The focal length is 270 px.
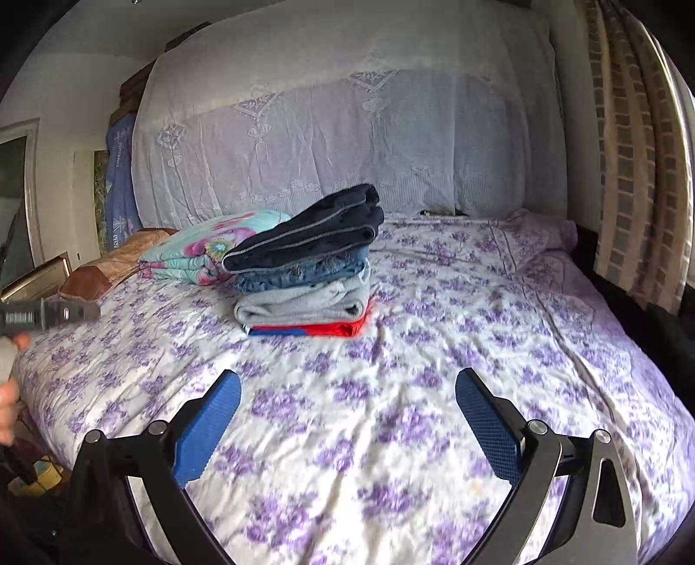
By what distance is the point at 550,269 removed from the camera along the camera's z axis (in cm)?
60.4

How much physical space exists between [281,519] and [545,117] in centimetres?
117.8

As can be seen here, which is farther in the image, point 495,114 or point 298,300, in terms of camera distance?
point 495,114

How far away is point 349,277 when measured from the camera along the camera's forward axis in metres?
0.438

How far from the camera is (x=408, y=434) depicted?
0.263m

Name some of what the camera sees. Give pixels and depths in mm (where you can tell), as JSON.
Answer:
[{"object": "white lace-covered headboard", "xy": [348, 144]}, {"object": "curtain", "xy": [634, 174]}, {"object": "dark pants", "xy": [309, 233], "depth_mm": 393}]

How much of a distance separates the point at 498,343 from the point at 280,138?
0.952m

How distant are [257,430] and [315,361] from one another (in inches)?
5.72

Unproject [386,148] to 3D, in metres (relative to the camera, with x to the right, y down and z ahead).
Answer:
(0.121, -0.479, 0.772)

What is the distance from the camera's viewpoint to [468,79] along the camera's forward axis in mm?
604

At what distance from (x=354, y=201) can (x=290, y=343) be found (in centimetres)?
25.5

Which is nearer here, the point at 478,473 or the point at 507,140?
the point at 478,473

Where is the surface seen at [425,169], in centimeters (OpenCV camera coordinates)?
(24.2, -39.7, 75.3)

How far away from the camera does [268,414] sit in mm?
294

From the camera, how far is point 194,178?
3.114ft

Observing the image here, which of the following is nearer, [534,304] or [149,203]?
[534,304]

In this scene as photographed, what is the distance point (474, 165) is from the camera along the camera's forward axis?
710 mm

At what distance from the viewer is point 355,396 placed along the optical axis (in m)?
0.323
